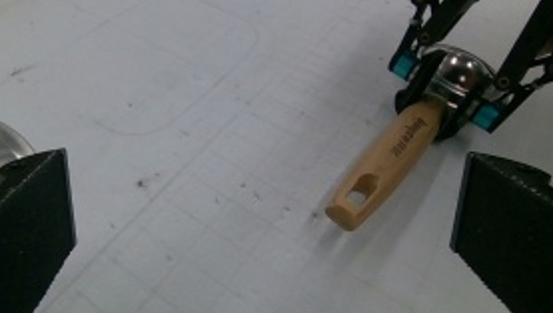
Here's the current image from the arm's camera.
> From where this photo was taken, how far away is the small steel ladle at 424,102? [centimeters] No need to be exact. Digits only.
26
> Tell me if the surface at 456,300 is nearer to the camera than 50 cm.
yes
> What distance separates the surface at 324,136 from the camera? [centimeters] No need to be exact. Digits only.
26
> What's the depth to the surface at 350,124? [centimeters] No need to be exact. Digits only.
27
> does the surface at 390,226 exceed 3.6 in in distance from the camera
yes
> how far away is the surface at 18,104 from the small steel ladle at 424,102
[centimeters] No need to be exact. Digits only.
24
